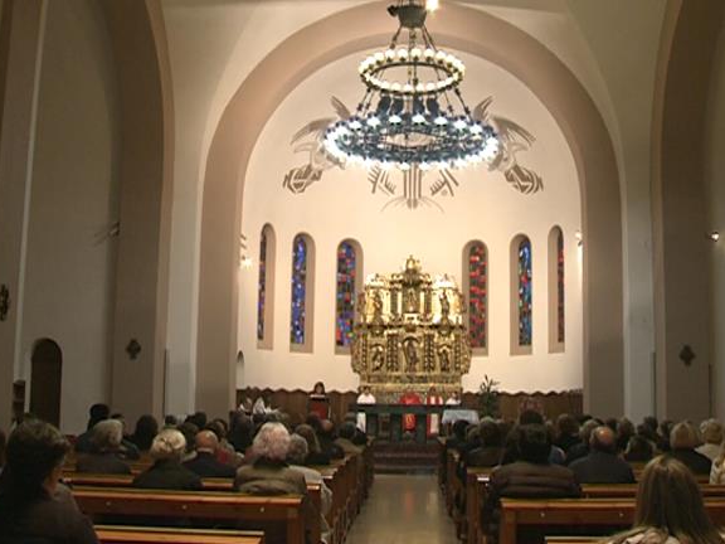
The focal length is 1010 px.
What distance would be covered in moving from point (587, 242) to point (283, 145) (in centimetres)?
697

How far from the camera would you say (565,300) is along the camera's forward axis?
20220mm

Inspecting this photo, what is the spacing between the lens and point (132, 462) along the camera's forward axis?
8.09 meters

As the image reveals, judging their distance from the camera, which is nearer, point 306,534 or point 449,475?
point 306,534

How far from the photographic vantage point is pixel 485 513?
6.25 metres

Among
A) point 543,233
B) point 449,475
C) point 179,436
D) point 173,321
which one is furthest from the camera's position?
point 543,233

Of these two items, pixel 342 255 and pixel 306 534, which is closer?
pixel 306 534

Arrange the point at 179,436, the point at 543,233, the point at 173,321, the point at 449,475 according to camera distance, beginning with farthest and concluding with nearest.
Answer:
1. the point at 543,233
2. the point at 173,321
3. the point at 449,475
4. the point at 179,436

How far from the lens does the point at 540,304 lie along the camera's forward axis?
838 inches

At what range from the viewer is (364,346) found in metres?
21.2

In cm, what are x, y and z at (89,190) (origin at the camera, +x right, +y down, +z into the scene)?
(-351, -105, 1307)

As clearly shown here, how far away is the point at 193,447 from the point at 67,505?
5.06 meters

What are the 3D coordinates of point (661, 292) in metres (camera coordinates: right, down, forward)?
(3.92, 0.27, 13.10)

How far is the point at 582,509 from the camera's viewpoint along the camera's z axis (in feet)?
15.7

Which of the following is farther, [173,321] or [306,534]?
[173,321]

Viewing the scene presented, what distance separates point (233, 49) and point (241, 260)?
425 cm

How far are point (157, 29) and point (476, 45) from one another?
212 inches

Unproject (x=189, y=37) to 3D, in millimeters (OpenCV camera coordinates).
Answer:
(-2339, -3175, 13669)

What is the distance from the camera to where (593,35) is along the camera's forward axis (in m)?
13.9

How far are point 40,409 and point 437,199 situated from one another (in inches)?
457

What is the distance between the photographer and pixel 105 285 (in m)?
13.2

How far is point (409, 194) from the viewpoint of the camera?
73.1 ft

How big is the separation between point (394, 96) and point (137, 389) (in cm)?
634
